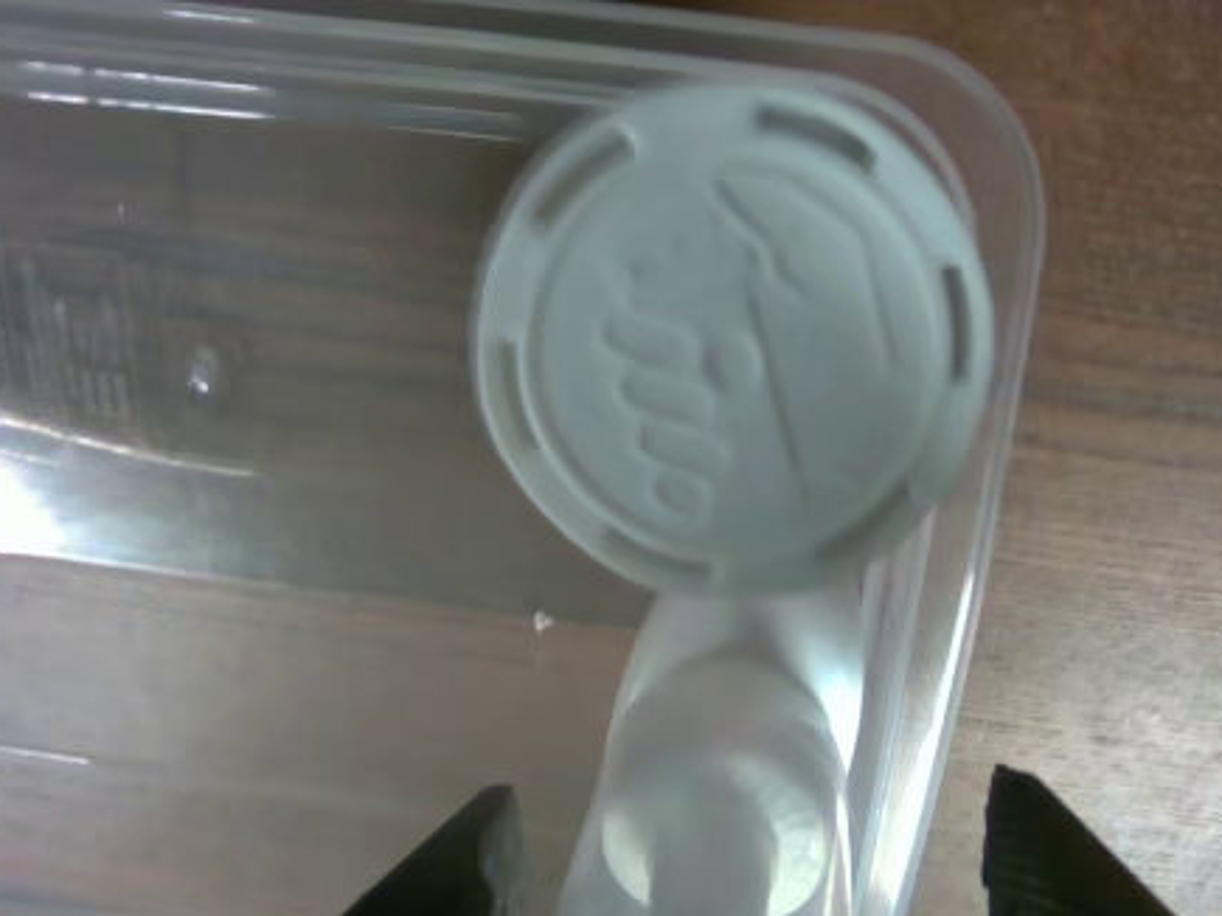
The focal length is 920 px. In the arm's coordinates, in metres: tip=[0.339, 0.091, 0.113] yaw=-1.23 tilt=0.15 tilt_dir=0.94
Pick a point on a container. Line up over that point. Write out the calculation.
Container: at (223, 622)
Where the gripper would land: (765, 494)
Error right in the image ≈ -0.142 m
Error up in the image ≈ -0.040 m
Image right, in the arm's axes = (cos(yaw), sin(yaw)) = (cos(-1.23), sin(-1.23)) = (0.334, -0.942)
Image up, in the arm's axes = (-sin(yaw), cos(yaw)) = (0.942, 0.334)
Move = error right × image right + error up × image up = -0.142 × (0.334, -0.942) + (-0.040) × (0.942, 0.334) = (-0.085, 0.120) m
New position = tip + move = (0.339, 0.091) + (-0.085, 0.120) = (0.254, 0.211) m
Distance to move = √((-0.085)² + 0.120²) = 0.147 m
Lined up already (within 0.02 m)? 0.147 ≥ 0.02, so no
